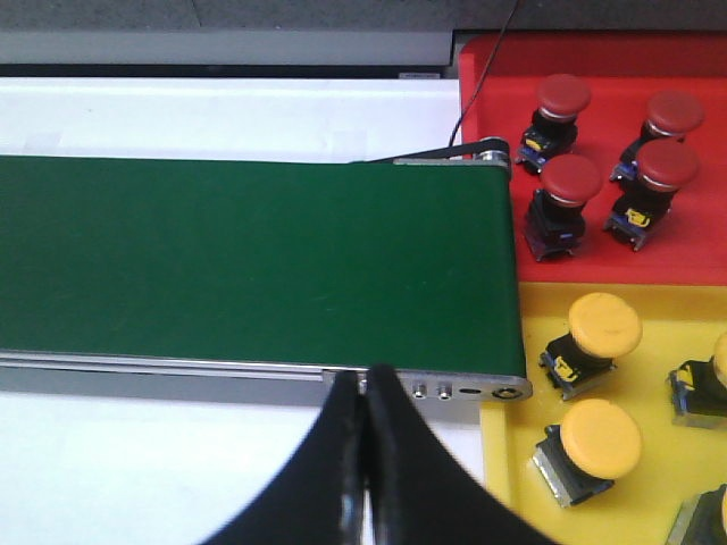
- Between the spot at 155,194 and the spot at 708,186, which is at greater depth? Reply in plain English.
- The spot at 708,186 is further away.
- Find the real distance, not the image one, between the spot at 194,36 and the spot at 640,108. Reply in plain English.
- Around 15.8 in.
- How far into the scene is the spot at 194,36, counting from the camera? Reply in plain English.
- Roughly 20.3 in.
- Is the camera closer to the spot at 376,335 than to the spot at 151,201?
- Yes.
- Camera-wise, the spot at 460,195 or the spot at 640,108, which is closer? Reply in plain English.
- The spot at 460,195 is closer to the camera.
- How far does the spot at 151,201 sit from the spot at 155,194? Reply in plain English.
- I get 0.2 in.
